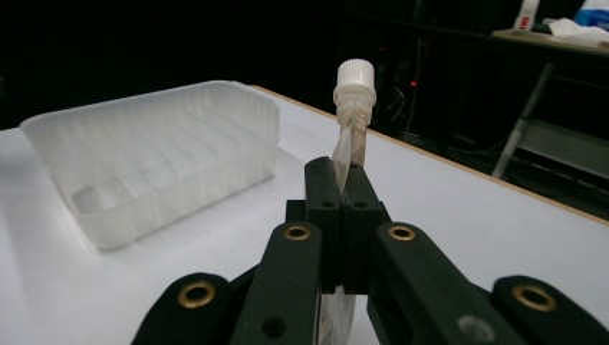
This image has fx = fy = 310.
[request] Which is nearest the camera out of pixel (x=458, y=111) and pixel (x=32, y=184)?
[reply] pixel (x=32, y=184)
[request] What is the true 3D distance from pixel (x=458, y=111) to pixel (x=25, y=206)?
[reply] 166.5 centimetres
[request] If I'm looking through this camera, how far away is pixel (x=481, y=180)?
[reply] 41.7 centimetres
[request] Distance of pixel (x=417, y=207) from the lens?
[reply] 36.2 centimetres
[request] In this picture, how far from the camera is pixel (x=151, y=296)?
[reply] 24.9 centimetres
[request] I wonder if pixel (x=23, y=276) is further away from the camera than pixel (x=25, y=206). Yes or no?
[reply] no
